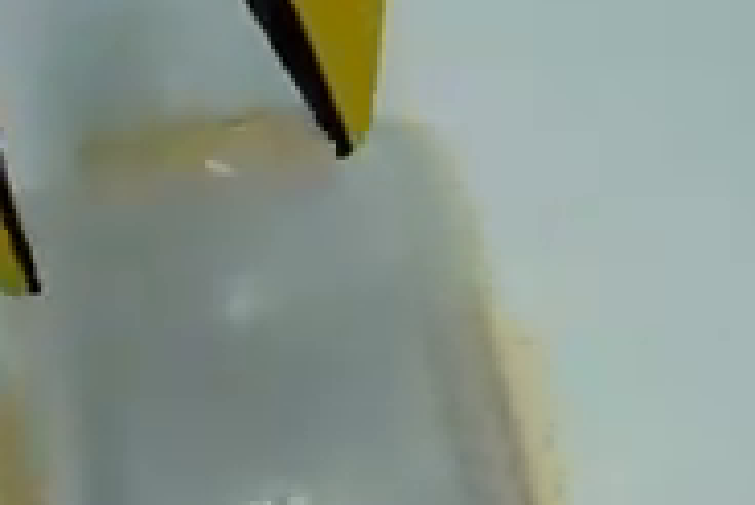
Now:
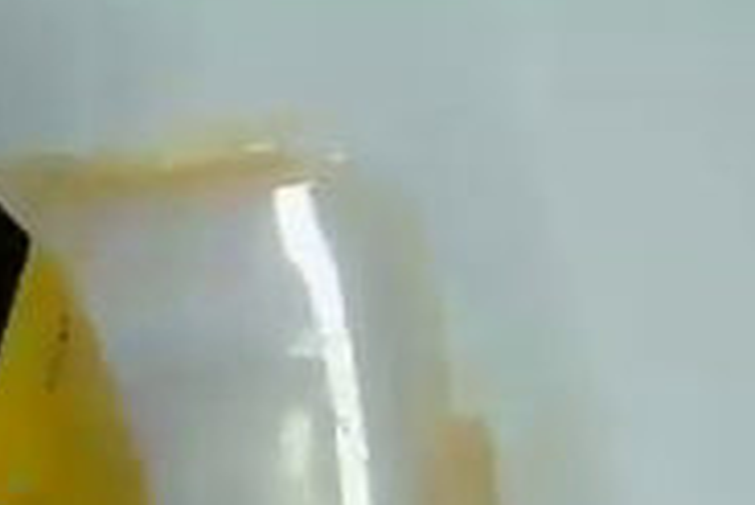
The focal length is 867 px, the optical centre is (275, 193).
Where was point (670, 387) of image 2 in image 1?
[645, 326]
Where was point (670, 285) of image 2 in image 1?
[636, 241]
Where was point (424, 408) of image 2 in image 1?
[443, 356]
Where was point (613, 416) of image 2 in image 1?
[600, 352]
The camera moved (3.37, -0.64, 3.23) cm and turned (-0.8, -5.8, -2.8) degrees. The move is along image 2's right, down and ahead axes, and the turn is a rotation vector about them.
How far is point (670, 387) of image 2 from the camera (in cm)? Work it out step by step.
Same point in image 1: (645, 326)
Lens distortion: too large to triangulate
Depth by eye ≈ 19.9 cm
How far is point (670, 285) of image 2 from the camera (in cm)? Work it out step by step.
Same point in image 1: (636, 241)
Lens distortion: too large to triangulate
Depth by eye ≈ 21.2 cm
